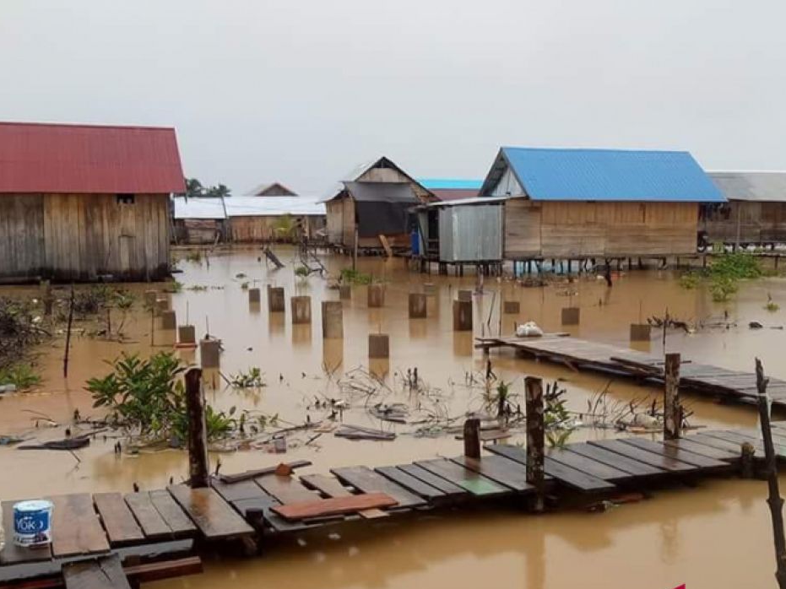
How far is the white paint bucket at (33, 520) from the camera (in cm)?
609.8
